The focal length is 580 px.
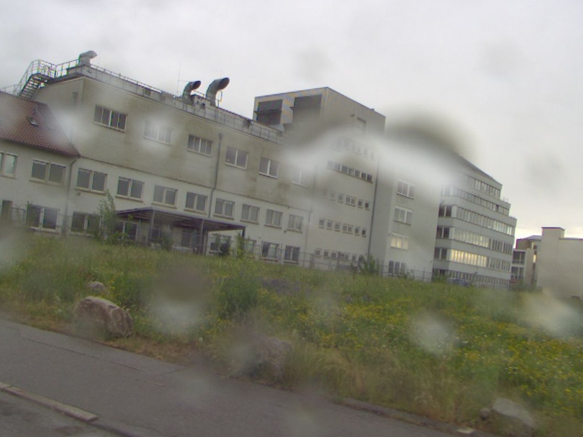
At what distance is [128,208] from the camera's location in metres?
46.3

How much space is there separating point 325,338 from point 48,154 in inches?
1472

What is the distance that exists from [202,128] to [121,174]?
9320 millimetres

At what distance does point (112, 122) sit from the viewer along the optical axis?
45185mm

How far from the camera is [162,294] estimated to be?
472 inches

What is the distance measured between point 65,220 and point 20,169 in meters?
4.68

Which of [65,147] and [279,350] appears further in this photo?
[65,147]

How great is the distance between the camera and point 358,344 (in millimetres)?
8686

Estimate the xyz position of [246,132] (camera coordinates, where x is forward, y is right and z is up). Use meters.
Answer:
(59.80, -4.66, 8.45)

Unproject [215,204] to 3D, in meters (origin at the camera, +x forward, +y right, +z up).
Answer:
(53.41, -7.03, 1.24)

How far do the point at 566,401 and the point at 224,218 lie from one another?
159 feet

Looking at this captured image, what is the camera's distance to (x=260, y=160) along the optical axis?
57780 mm

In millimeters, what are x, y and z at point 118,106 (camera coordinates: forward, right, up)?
(45283, -13477, 8399)

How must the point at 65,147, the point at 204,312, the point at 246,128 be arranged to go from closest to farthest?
1. the point at 204,312
2. the point at 65,147
3. the point at 246,128

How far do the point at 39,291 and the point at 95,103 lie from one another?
116 ft

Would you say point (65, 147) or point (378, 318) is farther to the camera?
point (65, 147)

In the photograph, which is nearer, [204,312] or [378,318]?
[204,312]

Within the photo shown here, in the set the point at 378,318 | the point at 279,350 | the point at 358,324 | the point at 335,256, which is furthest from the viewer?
the point at 335,256

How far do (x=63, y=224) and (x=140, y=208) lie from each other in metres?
6.82

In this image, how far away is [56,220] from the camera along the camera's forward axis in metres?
35.9

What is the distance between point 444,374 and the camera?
22.7 feet

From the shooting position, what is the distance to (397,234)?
7394 cm

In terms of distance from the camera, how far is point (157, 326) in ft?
29.4
